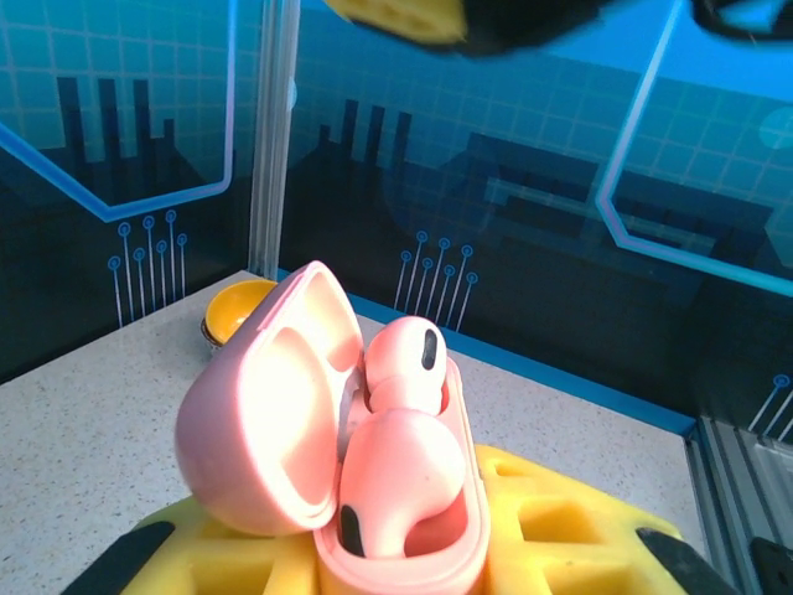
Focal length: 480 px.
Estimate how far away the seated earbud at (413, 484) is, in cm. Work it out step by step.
Physical span ≈ 1.5 cm
Edges: (340, 484), (462, 484)
Span in pixels = 462 - 340 = 122 px
Depth = focal length × physical span / span in pixels = 480 × 1.5 / 122 = 5.9 cm
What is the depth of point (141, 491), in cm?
41.4
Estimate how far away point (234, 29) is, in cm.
64.0
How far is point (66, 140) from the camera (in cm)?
48.5
